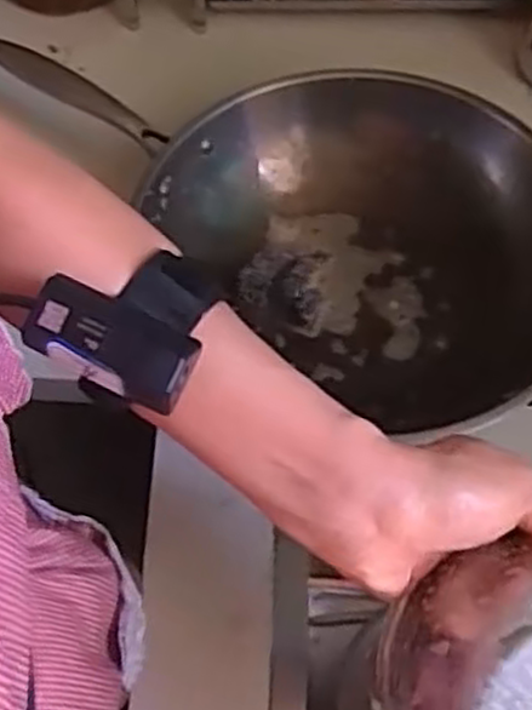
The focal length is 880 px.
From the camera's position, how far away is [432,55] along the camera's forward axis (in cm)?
86.1

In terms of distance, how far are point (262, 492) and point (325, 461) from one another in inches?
1.22

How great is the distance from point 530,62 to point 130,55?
389mm

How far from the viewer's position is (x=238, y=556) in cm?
61.3

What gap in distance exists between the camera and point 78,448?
2.411 feet

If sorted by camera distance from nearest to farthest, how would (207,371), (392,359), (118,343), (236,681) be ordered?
(118,343) → (207,371) → (236,681) → (392,359)

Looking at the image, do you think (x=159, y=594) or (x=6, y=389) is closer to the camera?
(x=6, y=389)

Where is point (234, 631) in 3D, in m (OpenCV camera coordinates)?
(-0.023, 0.183, 0.609)

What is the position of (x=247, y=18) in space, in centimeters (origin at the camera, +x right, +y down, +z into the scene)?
(-1.8, -34.2, 87.0)

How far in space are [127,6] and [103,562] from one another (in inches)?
23.69

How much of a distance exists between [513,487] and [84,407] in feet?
1.390

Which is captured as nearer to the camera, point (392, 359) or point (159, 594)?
point (159, 594)

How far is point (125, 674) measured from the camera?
48.9cm

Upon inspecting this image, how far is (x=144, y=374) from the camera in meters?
0.339

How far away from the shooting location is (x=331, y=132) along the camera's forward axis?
0.716m

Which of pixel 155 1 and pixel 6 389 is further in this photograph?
pixel 155 1

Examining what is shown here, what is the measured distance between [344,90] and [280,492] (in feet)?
1.440

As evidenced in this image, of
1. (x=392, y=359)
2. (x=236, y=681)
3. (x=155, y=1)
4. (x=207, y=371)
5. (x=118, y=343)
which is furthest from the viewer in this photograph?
(x=155, y=1)

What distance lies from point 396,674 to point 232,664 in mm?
198

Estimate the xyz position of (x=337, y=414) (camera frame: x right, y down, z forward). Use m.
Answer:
(0.029, 0.025, 0.390)

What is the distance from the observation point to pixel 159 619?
61.2 centimetres

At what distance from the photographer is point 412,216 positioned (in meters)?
0.734

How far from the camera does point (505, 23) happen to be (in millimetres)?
855
